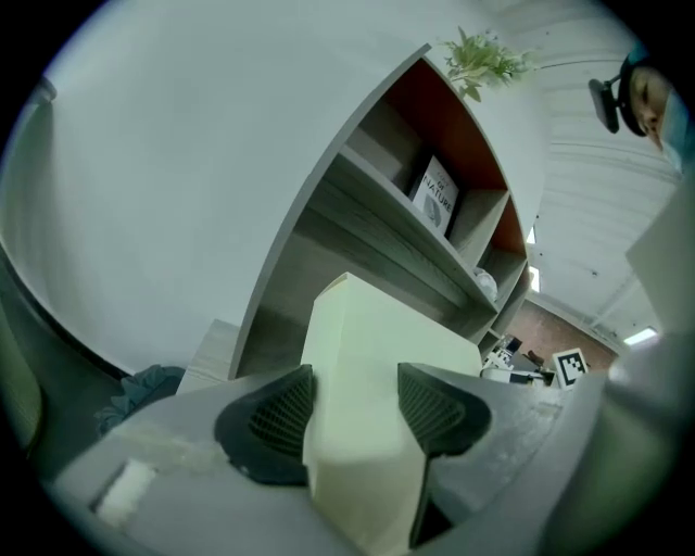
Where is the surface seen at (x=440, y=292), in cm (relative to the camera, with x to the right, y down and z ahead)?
(26.6, 3.1, 45.8)

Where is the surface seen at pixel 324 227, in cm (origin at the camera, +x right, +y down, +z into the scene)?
(-5.0, -10.0, 28.5)

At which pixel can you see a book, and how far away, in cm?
[438,196], 31.2 cm

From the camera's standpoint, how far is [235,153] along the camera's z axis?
0.191 meters

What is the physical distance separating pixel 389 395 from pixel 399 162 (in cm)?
37.3

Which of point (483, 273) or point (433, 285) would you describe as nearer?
point (483, 273)

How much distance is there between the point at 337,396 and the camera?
0.077 metres

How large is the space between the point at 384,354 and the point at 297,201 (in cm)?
15.6

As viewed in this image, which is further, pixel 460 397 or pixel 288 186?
pixel 288 186

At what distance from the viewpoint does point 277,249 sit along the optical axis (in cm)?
16.1

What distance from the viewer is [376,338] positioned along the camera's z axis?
0.105m

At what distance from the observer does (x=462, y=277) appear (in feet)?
1.093

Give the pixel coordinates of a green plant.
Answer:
[483, 61]

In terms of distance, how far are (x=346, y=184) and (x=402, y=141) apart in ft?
0.610

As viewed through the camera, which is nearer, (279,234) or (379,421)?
(379,421)

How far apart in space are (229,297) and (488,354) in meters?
0.946

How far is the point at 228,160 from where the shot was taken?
19.1 cm

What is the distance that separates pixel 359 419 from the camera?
0.077 meters

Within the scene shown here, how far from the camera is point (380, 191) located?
180 millimetres
